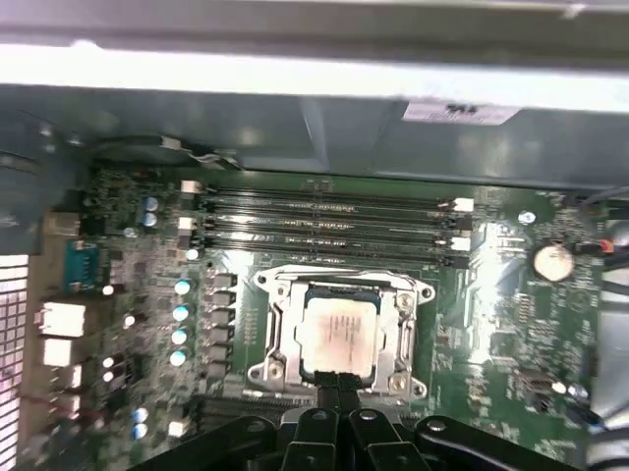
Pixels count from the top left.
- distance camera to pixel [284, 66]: 79 millimetres
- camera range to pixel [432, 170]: 197 millimetres
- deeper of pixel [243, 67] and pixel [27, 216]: Pixel [27, 216]
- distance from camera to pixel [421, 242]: 221 millimetres
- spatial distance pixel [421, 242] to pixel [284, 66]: 162 millimetres
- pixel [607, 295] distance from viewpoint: 231 millimetres
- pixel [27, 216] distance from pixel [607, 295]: 317 millimetres
